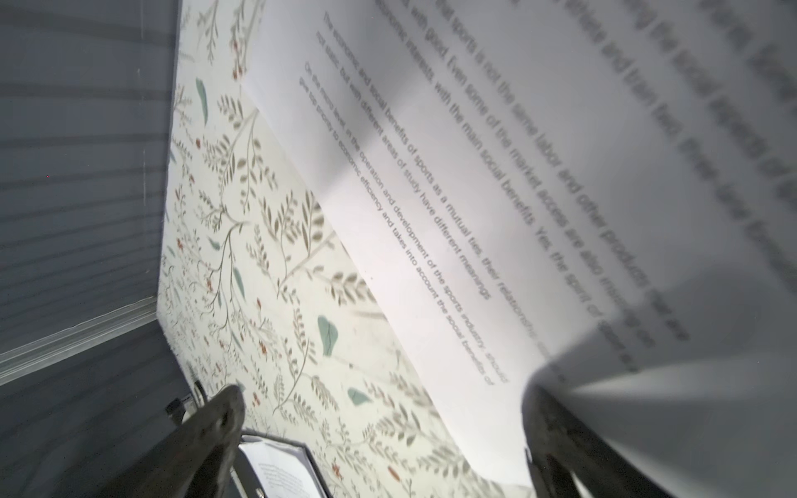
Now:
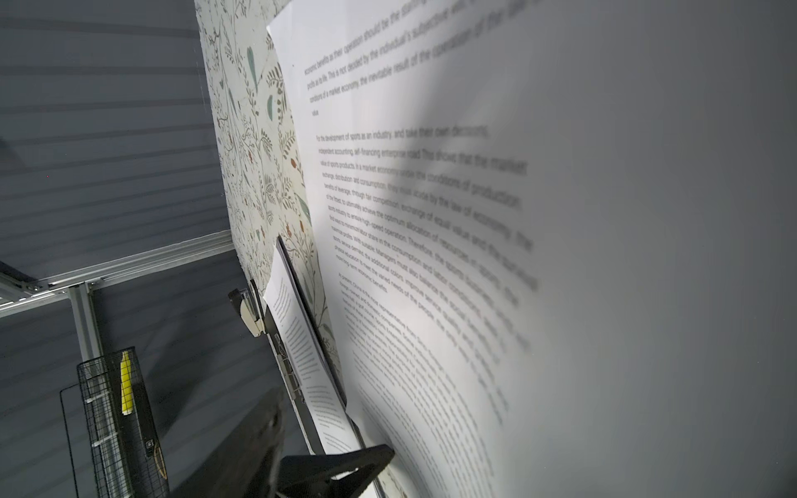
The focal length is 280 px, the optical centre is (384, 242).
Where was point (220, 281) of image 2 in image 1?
[137, 368]
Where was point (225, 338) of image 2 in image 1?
[149, 443]
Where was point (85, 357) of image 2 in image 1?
out of view
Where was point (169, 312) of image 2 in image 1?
[60, 427]
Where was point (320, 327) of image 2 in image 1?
out of view
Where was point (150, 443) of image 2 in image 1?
out of view
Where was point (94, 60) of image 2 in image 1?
out of view
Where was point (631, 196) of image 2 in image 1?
out of view
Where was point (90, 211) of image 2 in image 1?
out of view
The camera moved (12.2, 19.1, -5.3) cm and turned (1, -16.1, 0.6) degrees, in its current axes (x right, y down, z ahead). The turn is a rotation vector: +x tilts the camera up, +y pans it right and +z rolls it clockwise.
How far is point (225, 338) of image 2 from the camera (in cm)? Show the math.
Match in image 1: (149, 443)
Lens distortion: small, but non-square pixels can throw off triangulation
Estimated depth ~ 80.4 cm
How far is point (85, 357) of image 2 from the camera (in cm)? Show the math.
Match in image 1: out of view, so can't triangulate
Estimated depth ~ 65.9 cm
